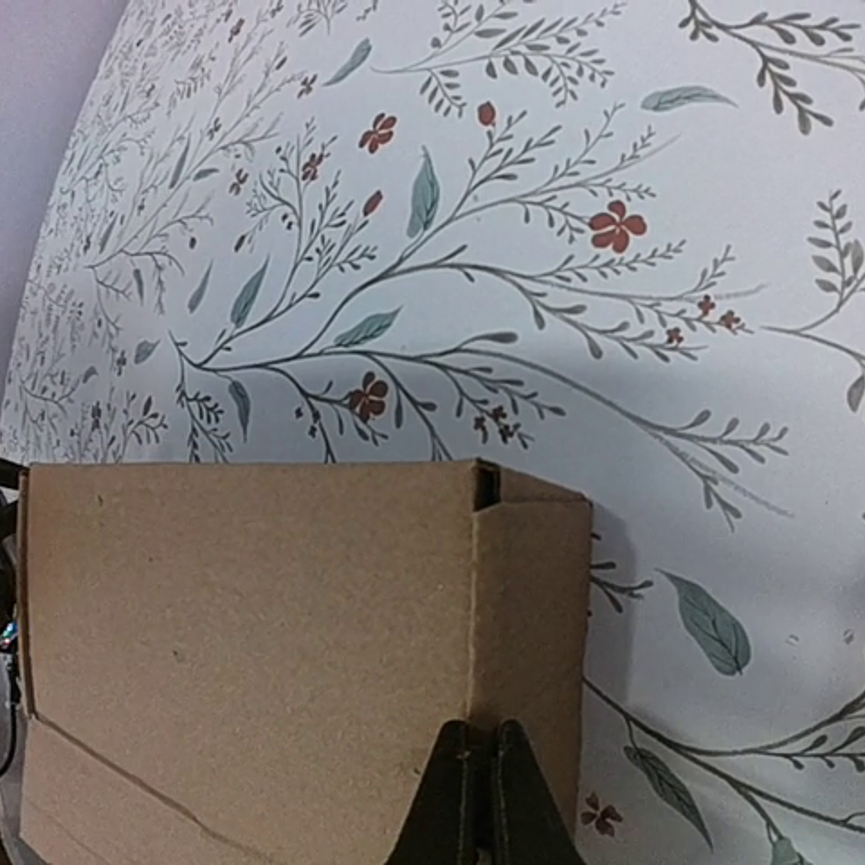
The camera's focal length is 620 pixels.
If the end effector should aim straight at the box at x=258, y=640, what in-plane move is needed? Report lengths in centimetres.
Left by 4.5 cm / up by 0.1 cm

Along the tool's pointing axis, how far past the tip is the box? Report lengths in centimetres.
2.3 cm

